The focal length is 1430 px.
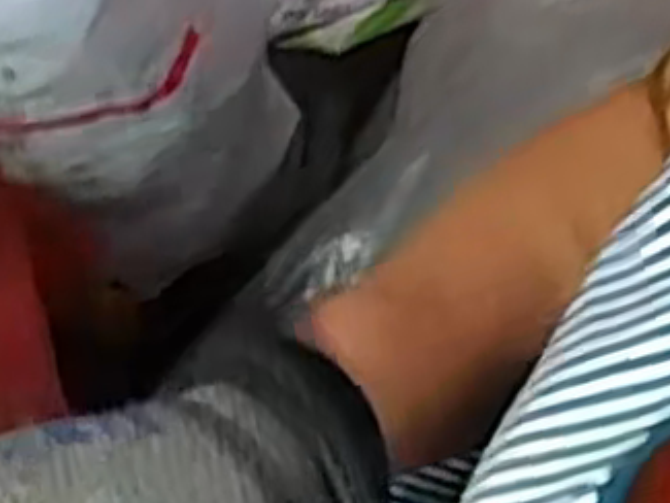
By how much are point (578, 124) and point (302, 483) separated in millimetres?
169

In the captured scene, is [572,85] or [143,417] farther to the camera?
[572,85]

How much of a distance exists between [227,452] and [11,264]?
0.397m

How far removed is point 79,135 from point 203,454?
0.377m

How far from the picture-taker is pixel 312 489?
0.341 m

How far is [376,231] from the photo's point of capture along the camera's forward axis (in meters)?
0.889

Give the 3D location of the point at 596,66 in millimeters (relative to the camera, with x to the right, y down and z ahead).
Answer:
(162, -114, 906)

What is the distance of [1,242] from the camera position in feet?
2.293

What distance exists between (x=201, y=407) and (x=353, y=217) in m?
0.550

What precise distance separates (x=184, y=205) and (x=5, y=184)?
13.0 centimetres

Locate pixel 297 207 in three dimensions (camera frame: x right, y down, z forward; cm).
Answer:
(-3.1, -3.7, 119.2)

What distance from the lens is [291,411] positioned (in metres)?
0.346

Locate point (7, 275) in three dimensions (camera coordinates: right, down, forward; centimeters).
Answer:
(-16.1, 1.2, 69.4)

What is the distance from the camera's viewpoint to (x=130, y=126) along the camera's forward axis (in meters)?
0.684

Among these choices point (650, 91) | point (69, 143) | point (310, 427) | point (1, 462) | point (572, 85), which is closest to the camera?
point (1, 462)

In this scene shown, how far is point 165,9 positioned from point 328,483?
1.239 ft

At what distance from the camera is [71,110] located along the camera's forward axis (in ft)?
2.149

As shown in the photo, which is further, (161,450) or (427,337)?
(427,337)

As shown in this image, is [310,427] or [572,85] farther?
[572,85]

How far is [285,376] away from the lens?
350mm

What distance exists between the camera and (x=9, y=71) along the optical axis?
61.6cm

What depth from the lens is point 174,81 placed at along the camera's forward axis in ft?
2.223

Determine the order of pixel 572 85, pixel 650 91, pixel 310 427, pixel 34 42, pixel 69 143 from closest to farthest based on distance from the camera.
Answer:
pixel 310 427, pixel 650 91, pixel 34 42, pixel 69 143, pixel 572 85
